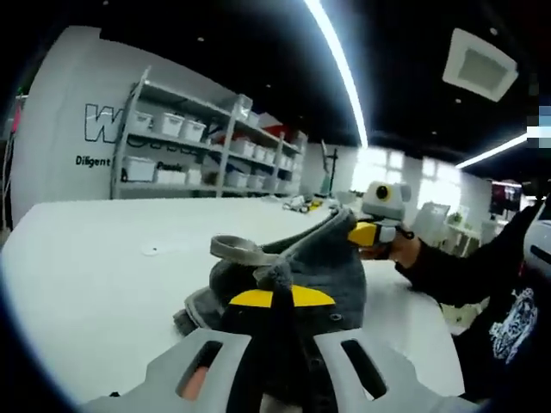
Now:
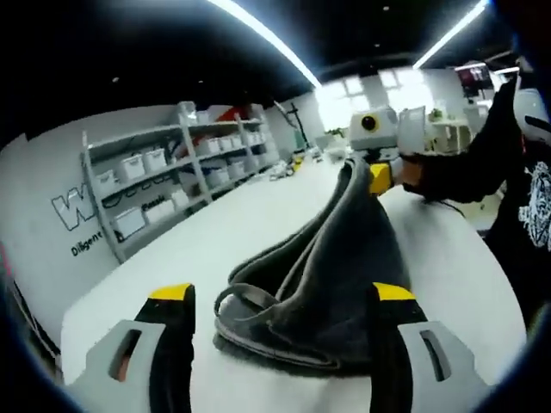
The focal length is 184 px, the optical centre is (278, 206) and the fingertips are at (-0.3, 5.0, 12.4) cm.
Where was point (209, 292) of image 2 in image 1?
[180, 280]
